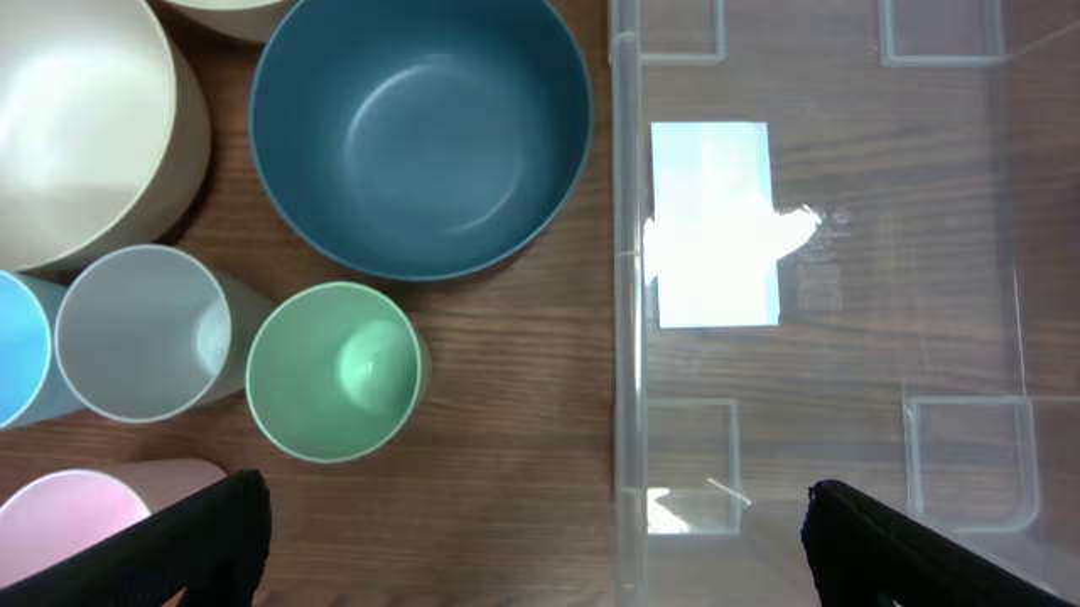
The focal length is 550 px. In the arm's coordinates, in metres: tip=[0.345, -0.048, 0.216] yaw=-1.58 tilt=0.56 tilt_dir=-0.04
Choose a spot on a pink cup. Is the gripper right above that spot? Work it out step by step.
Pink cup: pixel (76, 506)
Going straight down, the gripper lands at: (532, 405)
Error right in the picture ≈ -0.218 m
Error up in the picture ≈ -0.048 m
Picture right, in the arm's axes = (cos(yaw), sin(yaw)) = (cos(-1.58), sin(-1.58)) = (-0.009, -1.000)
Picture up, in the arm's axes = (-sin(yaw), cos(yaw)) = (1.000, -0.009)
Move = error right × picture right + error up × picture up = -0.218 × (-0.009, -1.000) + (-0.048) × (1.000, -0.009) = (-0.046, 0.218) m
Goal = tip + move = (0.345, -0.048) + (-0.046, 0.218) = (0.299, 0.170) m
Length of the move = √((-0.046)² + 0.218²) = 0.223 m
Lined up (within 0.02 m)? 0.223 ≥ 0.02, so no
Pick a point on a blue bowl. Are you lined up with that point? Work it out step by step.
Blue bowl: pixel (422, 118)
Going straight down, the gripper lands at: (532, 405)
Error right in the picture ≈ -0.070 m
Error up in the picture ≈ 0.170 m
Picture right, in the arm's axes = (cos(yaw), sin(yaw)) = (cos(-1.58), sin(-1.58)) = (-0.009, -1.000)
Picture up, in the arm's axes = (-sin(yaw), cos(yaw)) = (1.000, -0.009)
Move = error right × picture right + error up × picture up = -0.070 × (-0.009, -1.000) + 0.170 × (1.000, -0.009) = (0.171, 0.068) m
Goal = tip + move = (0.345, -0.048) + (0.171, 0.068) = (0.516, 0.020) m
Length of the move = √(0.171² + 0.068²) = 0.184 m
Lined up (within 0.02 m)? 0.184 ≥ 0.02, so no
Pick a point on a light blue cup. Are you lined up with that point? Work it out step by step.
Light blue cup: pixel (39, 398)
Going straight down, the gripper lands at: (532, 405)
Error right in the picture ≈ -0.214 m
Error up in the picture ≈ 0.005 m
Picture right, in the arm's axes = (cos(yaw), sin(yaw)) = (cos(-1.58), sin(-1.58)) = (-0.009, -1.000)
Picture up, in the arm's axes = (-sin(yaw), cos(yaw)) = (1.000, -0.009)
Move = error right × picture right + error up × picture up = -0.214 × (-0.009, -1.000) + 0.005 × (1.000, -0.009) = (0.007, 0.214) m
Goal = tip + move = (0.345, -0.048) + (0.007, 0.214) = (0.352, 0.166) m
Length of the move = √(0.007² + 0.214²) = 0.214 m
Lined up (within 0.02 m)? 0.214 ≥ 0.02, so no
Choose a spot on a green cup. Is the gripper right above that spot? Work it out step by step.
Green cup: pixel (340, 363)
Going straight down, the gripper lands at: (532, 405)
Error right in the picture ≈ -0.110 m
Error up in the picture ≈ 0.023 m
Picture right, in the arm's axes = (cos(yaw), sin(yaw)) = (cos(-1.58), sin(-1.58)) = (-0.009, -1.000)
Picture up, in the arm's axes = (-sin(yaw), cos(yaw)) = (1.000, -0.009)
Move = error right × picture right + error up × picture up = -0.110 × (-0.009, -1.000) + 0.023 × (1.000, -0.009) = (0.024, 0.110) m
Goal = tip + move = (0.345, -0.048) + (0.024, 0.110) = (0.369, 0.062) m
Length of the move = √(0.024² + 0.110²) = 0.113 m
Lined up (within 0.02 m)? 0.113 ≥ 0.02, so no
